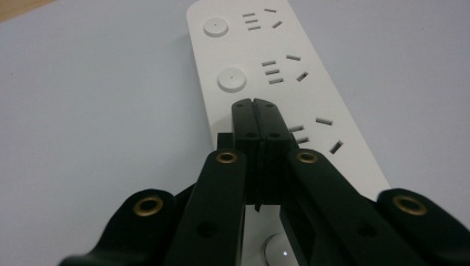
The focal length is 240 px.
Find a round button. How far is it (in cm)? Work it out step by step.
Location: (216, 26)
Opposite edges: (204, 27), (227, 27)
Span in the image = 227 - 204 = 23 px
Real span ≈ 1.4 cm
Distance = focal length × real span / span in the image = 240 × 1.4 / 23 = 14.6 cm
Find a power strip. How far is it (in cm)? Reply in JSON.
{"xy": [258, 62], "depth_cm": 13.6}
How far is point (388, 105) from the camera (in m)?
0.15
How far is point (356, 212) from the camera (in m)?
0.06
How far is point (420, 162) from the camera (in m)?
0.14
